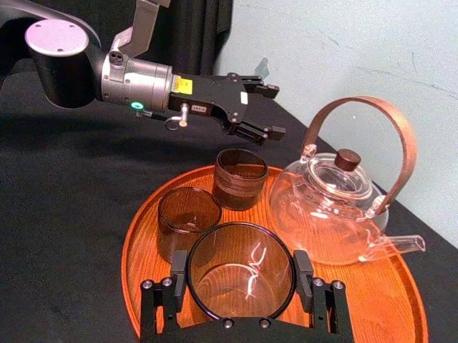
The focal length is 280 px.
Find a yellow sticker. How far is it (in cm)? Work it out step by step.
Pixel: (182, 85)
Opposite edges: (173, 83), (191, 86)
Size in pixels = sqrt((191 - 173)^2 + (86 - 83)^2) = 18 px
Real size: about 2.3 cm
Depth = focal length * real size / size in pixels = 280 * 2.3 / 18 = 35.8 cm
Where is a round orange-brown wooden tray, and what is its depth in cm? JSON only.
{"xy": [387, 311], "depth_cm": 30.2}
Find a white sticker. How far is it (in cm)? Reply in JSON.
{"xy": [244, 96], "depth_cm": 37.2}
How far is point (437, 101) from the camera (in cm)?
41.9
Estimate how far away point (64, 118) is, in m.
0.509
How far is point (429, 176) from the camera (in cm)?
44.4
